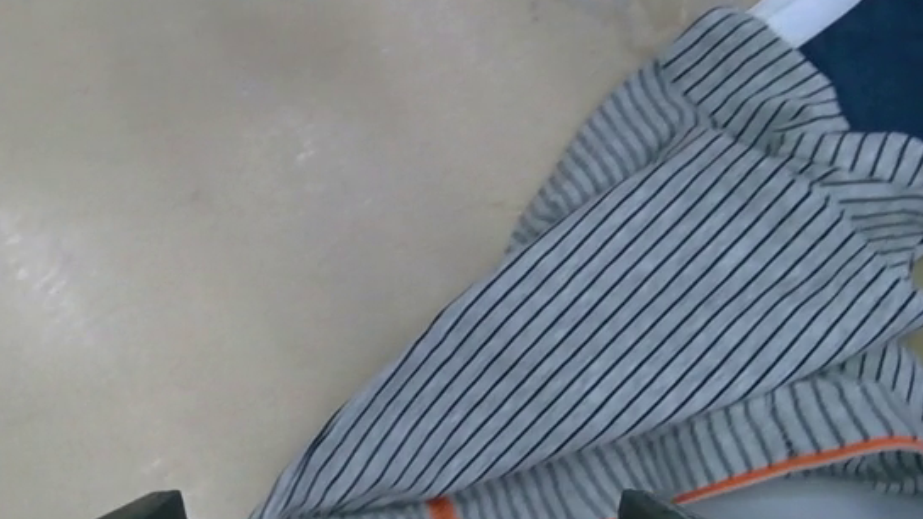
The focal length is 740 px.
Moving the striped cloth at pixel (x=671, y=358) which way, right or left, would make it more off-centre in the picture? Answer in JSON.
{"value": "right"}
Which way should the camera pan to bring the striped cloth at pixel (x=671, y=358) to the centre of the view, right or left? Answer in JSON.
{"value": "right"}
